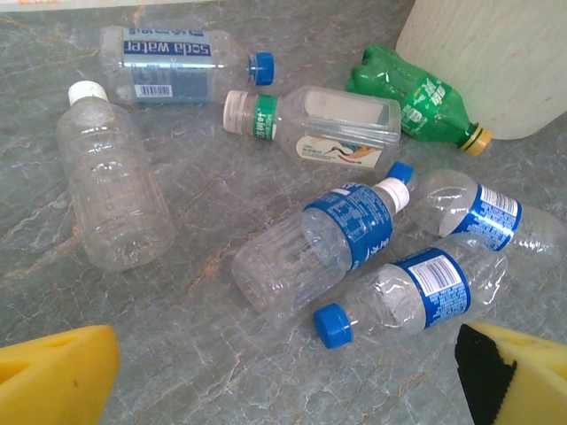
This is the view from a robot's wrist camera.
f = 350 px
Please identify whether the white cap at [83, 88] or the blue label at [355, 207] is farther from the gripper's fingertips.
The white cap.
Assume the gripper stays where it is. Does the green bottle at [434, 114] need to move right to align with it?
No.
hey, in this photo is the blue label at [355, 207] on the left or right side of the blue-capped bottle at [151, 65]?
Right.
